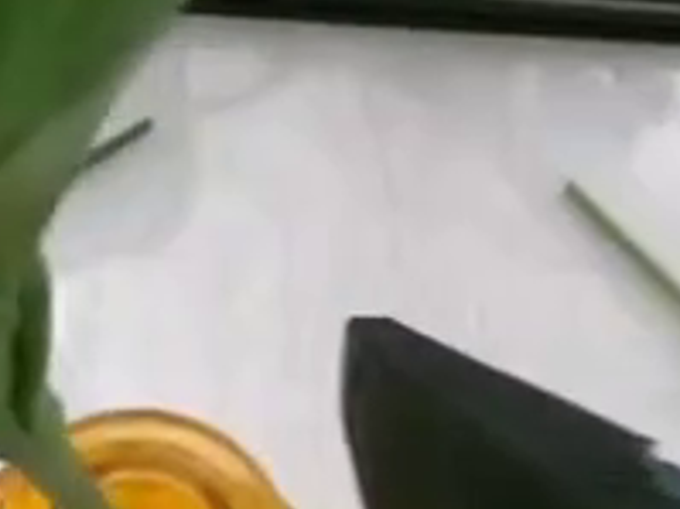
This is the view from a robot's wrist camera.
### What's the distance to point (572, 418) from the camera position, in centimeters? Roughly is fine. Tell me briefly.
The range from the camera to point (572, 418) is 9 centimeters.

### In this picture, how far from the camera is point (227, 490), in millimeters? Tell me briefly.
The camera is separated from point (227, 490) by 182 millimeters.

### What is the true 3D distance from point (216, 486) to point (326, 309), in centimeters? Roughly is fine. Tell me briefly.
Measured point to point, point (216, 486) and point (326, 309) are 18 centimeters apart.

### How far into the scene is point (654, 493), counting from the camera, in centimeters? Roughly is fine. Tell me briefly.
In camera coordinates, point (654, 493) has a depth of 8 centimeters.

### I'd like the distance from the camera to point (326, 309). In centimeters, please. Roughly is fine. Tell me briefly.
Point (326, 309) has a depth from the camera of 36 centimeters.

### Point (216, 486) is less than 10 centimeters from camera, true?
No

